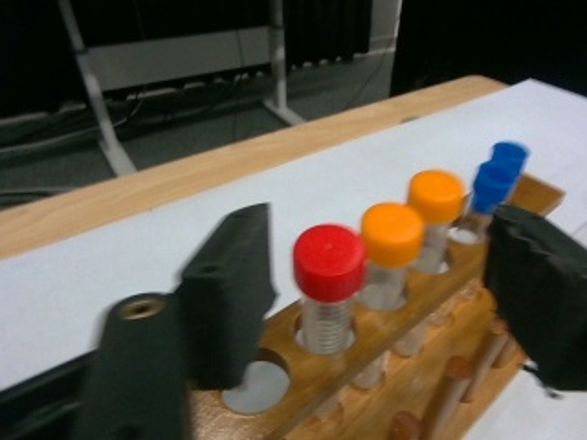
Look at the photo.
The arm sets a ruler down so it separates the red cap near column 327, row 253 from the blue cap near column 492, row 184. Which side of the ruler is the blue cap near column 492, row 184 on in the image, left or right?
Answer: right
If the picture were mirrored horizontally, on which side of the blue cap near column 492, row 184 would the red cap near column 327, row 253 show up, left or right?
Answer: right
